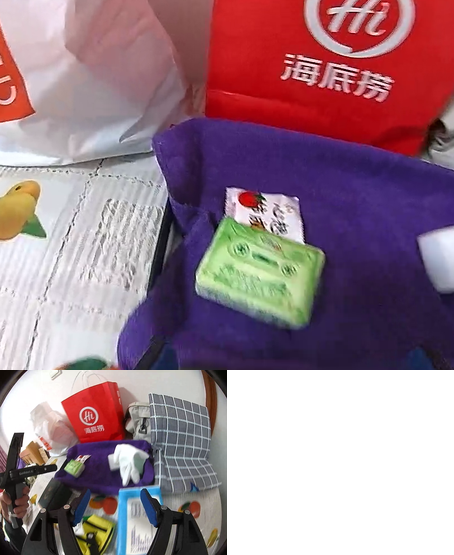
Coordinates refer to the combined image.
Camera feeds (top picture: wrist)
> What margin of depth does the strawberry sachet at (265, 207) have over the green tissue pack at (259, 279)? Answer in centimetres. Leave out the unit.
7.0
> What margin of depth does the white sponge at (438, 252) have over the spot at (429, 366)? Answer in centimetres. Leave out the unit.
15.6
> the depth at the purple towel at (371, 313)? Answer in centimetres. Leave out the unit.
22.3
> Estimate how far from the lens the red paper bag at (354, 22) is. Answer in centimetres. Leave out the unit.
24.0
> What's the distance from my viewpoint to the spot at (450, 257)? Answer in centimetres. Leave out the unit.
22.4
